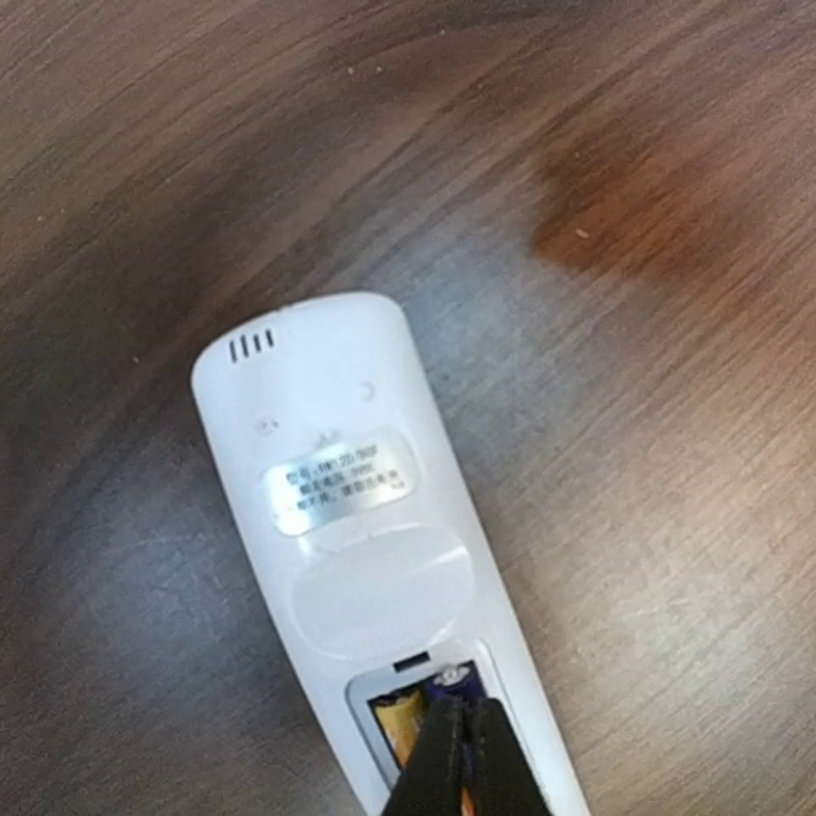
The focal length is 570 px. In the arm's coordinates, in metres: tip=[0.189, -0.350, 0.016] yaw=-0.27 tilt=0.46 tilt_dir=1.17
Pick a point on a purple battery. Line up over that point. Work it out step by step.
Purple battery: at (458, 680)
Spot straight below the gripper: (464, 687)
Error right in the image ≈ -0.003 m
Error up in the image ≈ 0.011 m
Image right, in the arm's axes = (cos(yaw), sin(yaw)) = (cos(-0.27), sin(-0.27)) = (0.964, -0.267)
Image up, in the arm's axes = (-sin(yaw), cos(yaw)) = (0.267, 0.964)
Move = error right * image right + error up * image up = -0.003 * (0.964, -0.267) + 0.011 * (0.267, 0.964) = (0.000, 0.011) m
New position = tip + move = (0.189, -0.350) + (0.000, 0.011) = (0.189, -0.339) m
Length of the move = sqrt(0.000^2 + 0.011^2) = 0.011 m
Lined up already (within 0.02 m)? 0.011 < 0.02, so yes
